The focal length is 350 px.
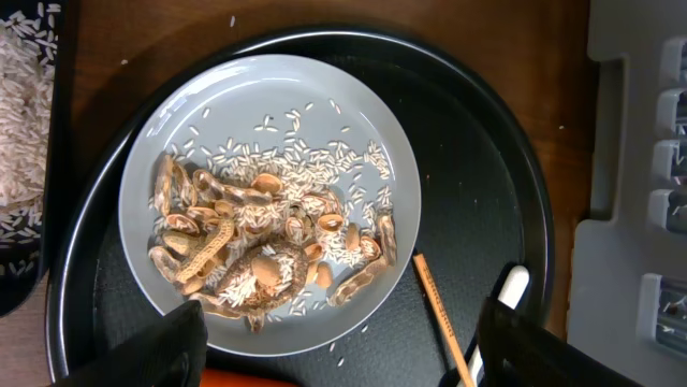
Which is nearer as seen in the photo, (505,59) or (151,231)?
(151,231)

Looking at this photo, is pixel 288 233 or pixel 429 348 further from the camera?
pixel 429 348

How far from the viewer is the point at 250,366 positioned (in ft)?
0.762

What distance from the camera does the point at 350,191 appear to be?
0.221 m

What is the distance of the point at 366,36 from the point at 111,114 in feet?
0.520

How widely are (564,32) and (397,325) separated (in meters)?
0.300

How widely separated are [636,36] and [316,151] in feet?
0.971

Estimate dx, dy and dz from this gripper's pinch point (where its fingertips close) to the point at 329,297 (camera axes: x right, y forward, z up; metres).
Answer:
(-0.009, 0.124, -0.030)

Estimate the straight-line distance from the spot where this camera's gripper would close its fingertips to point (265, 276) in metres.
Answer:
0.093

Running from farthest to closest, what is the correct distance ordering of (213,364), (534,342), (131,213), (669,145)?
(669,145) > (213,364) > (131,213) > (534,342)

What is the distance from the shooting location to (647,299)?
28.4cm

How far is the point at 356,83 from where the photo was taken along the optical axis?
0.211 meters

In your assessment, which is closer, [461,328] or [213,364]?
[213,364]

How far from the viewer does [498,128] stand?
0.283 m

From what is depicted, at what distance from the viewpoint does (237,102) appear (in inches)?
7.62

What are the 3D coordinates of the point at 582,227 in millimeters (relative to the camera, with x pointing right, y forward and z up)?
(228, 332, -31)

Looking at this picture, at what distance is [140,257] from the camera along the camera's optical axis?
0.576 ft

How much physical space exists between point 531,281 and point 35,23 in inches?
15.32

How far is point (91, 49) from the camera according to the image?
0.192m

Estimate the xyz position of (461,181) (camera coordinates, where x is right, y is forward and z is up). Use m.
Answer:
(0.094, 0.283, 0.011)

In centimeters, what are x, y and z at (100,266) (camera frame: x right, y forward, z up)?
(-14.0, 19.7, -4.1)

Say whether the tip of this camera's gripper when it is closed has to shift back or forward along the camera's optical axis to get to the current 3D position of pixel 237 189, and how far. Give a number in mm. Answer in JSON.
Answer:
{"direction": "forward", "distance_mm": 96}

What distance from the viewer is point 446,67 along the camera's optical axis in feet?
0.816

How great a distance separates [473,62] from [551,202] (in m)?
0.150

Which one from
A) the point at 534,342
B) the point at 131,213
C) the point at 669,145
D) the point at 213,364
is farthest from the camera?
the point at 669,145

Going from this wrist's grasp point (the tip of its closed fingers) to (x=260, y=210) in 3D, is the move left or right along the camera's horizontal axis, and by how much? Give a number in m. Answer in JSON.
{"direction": "left", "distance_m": 0.046}

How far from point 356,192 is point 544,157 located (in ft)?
0.661
